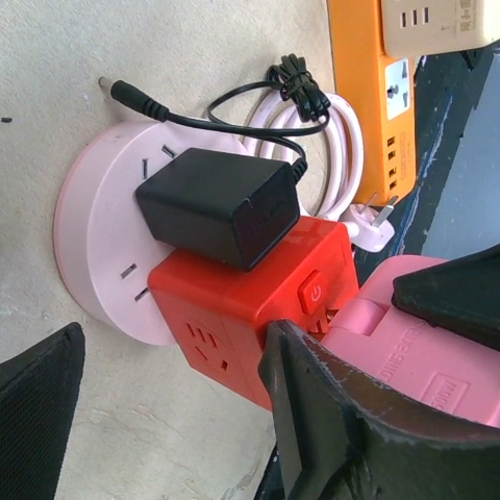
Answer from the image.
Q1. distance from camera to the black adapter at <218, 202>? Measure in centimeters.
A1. 14.9

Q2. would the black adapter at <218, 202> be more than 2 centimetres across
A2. yes

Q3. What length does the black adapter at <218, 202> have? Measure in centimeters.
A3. 6.1

